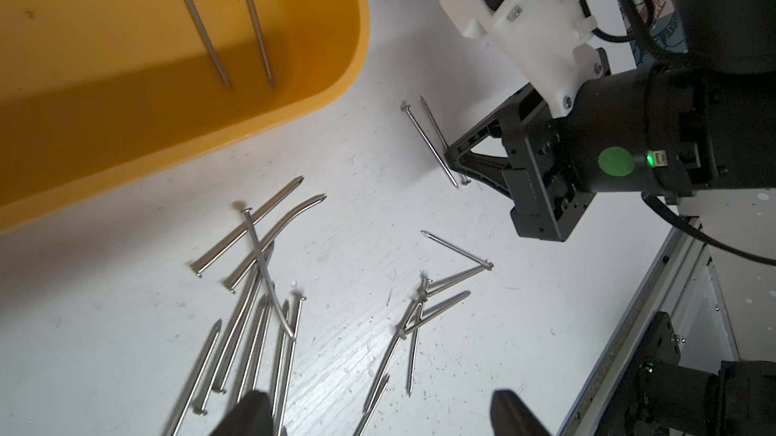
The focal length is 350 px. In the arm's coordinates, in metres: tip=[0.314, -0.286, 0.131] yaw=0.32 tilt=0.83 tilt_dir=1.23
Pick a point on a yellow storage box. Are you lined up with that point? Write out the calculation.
Yellow storage box: at (51, 61)
Going straight down, the gripper lands at: (265, 334)
Gap right in the picture ≈ -0.098 m
Gap up in the picture ≈ 0.116 m
Picture right, in the arm's axes = (cos(yaw), sin(yaw)) = (cos(0.32), sin(0.32)) = (0.949, 0.315)
Picture up, in the arm's axes = (-sin(yaw), cos(yaw)) = (-0.315, 0.949)
Move = gap right * picture right + gap up * picture up = -0.098 * (0.949, 0.315) + 0.116 * (-0.315, 0.949) = (-0.130, 0.079) m
Target = tip + move = (0.314, -0.286) + (-0.130, 0.079) = (0.184, -0.207) m
Length of the move = sqrt((-0.130)^2 + 0.079^2) = 0.152 m
Lined up (within 0.02 m)? 0.152 >= 0.02, so no
